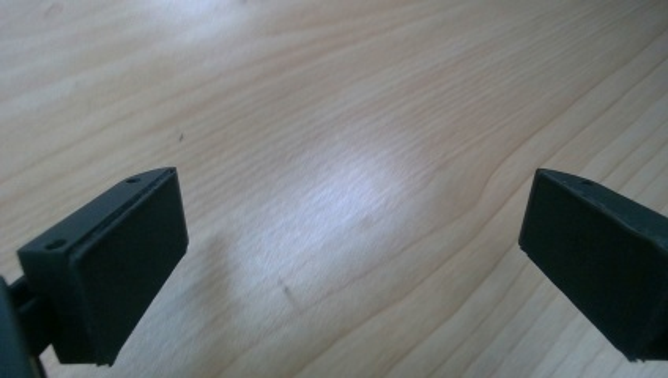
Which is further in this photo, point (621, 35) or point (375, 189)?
point (621, 35)

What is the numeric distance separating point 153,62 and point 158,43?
1.1 centimetres

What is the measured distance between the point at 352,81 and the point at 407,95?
25mm

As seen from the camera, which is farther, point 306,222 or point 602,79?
point 602,79

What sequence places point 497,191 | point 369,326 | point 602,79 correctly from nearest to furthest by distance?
point 369,326, point 497,191, point 602,79

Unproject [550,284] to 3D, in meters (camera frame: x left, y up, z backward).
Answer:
(-0.076, -0.033, -0.119)

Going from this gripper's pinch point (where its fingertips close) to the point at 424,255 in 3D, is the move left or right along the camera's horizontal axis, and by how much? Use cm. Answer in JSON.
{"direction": "right", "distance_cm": 2.7}

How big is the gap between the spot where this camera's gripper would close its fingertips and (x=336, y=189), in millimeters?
20

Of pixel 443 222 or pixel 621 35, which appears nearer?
pixel 443 222

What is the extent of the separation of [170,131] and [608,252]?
0.138 meters

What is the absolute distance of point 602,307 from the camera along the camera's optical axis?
6.8cm

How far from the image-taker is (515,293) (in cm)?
11.6

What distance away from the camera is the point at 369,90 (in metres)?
0.146

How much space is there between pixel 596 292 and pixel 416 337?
55mm

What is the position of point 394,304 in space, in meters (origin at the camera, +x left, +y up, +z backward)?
(-0.020, -0.038, -0.112)

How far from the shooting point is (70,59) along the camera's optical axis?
5.57 inches

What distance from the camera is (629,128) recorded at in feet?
0.487

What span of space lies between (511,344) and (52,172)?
16.8 centimetres

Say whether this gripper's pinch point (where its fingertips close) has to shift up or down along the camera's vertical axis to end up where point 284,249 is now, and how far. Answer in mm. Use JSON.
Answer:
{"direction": "down", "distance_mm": 25}

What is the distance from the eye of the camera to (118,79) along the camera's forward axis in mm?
139

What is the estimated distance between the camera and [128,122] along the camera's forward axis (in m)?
0.131

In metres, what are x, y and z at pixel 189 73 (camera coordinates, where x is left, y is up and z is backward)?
(0.061, 0.049, -0.143)

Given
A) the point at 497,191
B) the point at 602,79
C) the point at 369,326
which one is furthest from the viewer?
the point at 602,79

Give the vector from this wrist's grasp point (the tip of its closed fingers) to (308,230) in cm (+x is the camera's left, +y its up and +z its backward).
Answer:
(1.4, -1.9, -1.2)

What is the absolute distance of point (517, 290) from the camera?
11.7cm

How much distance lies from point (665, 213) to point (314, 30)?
6.44 inches

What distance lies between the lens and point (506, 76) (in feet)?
0.510
